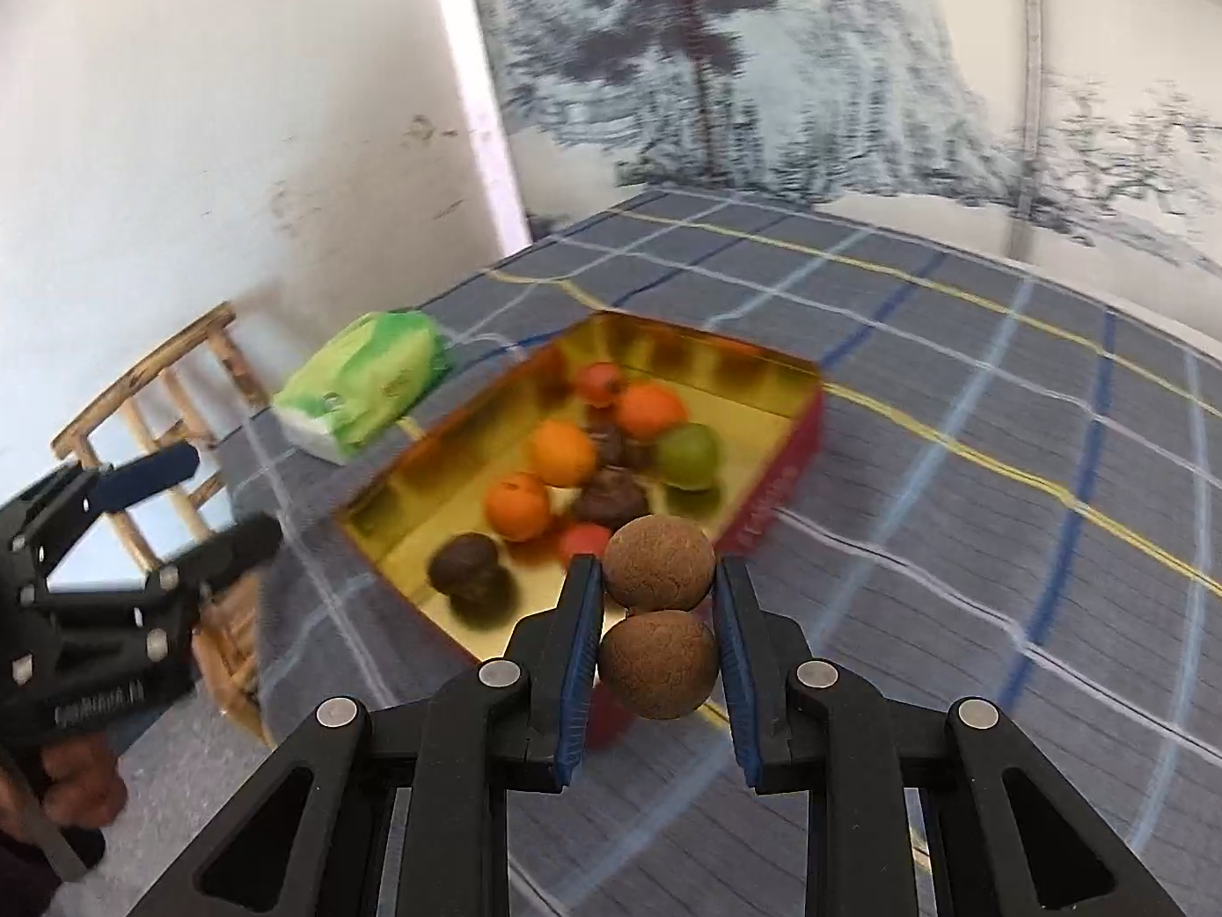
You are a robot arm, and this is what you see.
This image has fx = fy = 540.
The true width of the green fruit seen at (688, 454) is 0.03 m.
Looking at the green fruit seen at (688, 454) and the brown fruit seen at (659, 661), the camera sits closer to the brown fruit.
